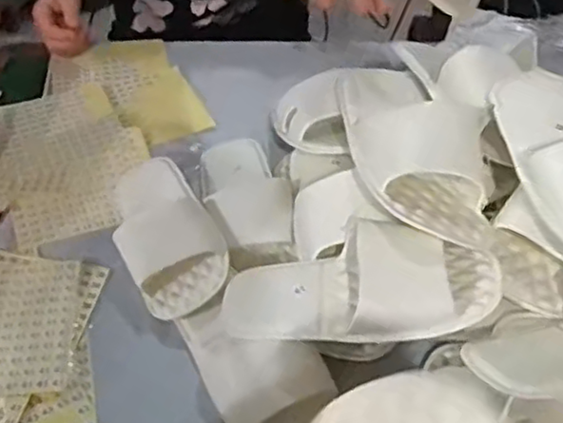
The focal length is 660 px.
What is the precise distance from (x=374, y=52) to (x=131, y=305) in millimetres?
580

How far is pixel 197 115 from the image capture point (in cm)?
87.6

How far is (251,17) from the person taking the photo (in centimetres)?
110.8

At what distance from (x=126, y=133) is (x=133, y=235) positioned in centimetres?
21.8

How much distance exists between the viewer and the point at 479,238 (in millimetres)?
573

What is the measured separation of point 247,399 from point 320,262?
138 millimetres

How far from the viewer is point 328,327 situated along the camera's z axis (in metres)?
0.542

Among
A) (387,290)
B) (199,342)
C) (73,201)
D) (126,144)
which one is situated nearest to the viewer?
(387,290)

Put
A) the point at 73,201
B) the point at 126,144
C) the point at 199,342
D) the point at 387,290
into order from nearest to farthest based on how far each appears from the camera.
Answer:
the point at 387,290, the point at 199,342, the point at 73,201, the point at 126,144

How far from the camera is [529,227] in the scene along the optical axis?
1.896 feet

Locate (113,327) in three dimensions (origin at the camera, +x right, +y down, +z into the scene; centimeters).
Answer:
(-16.7, 11.5, 63.7)

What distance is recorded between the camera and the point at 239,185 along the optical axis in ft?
2.344

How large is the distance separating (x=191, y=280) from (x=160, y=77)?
392 mm

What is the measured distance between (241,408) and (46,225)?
1.083 feet

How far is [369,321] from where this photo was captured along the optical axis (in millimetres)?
524

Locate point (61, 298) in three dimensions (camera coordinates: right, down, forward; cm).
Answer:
(-22.2, 8.8, 64.4)

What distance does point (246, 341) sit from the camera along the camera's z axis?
0.573 metres

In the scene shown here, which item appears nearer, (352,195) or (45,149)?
(352,195)

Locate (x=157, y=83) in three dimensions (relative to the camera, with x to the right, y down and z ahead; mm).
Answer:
(-176, -178, 922)

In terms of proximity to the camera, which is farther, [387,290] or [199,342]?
[199,342]

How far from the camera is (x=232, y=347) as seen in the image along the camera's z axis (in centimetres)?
58.1

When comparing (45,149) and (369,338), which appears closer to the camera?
(369,338)

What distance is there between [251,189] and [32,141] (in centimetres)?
30.7
